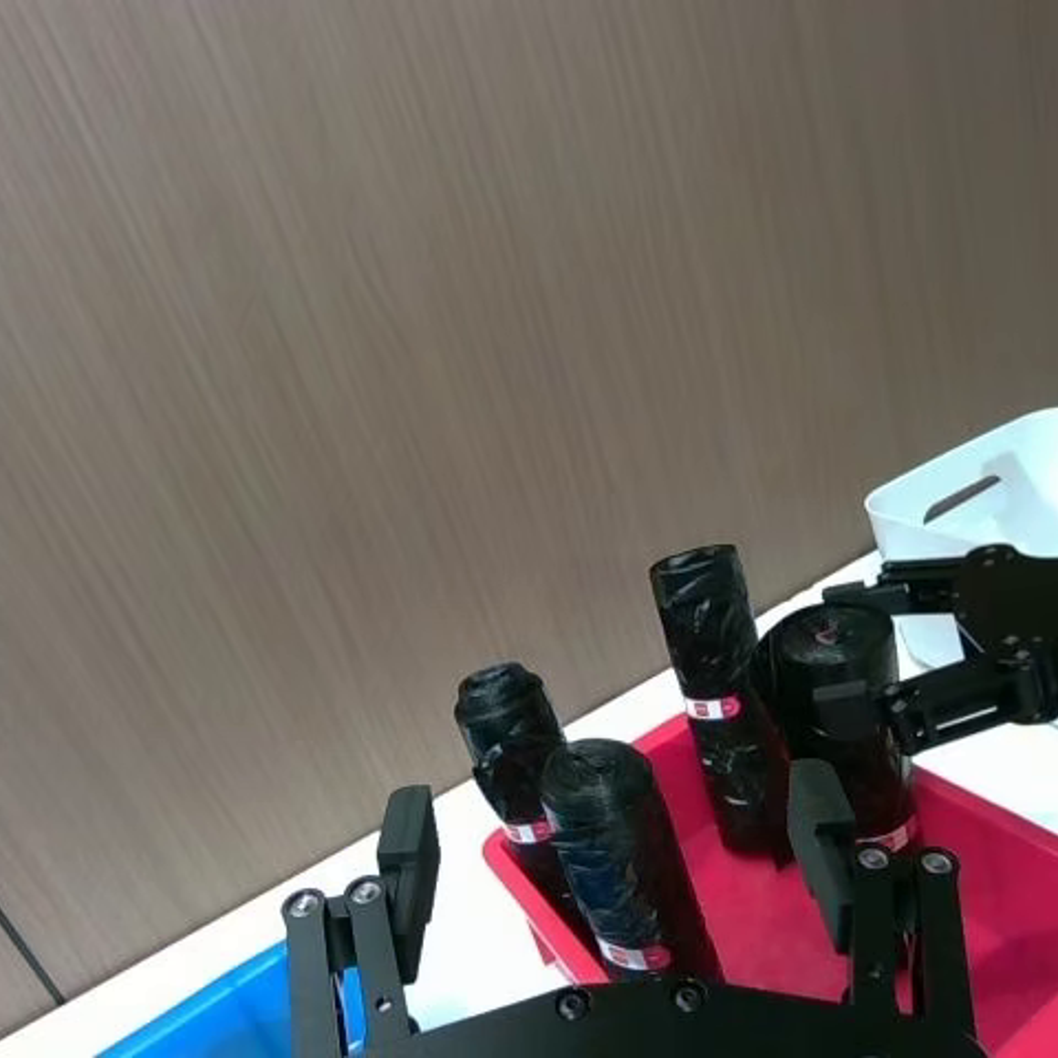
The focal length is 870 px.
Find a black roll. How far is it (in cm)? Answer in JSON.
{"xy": [613, 838], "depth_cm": 29.2}
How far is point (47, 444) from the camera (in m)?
0.461
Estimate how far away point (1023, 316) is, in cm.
77.5
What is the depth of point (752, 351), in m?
0.653
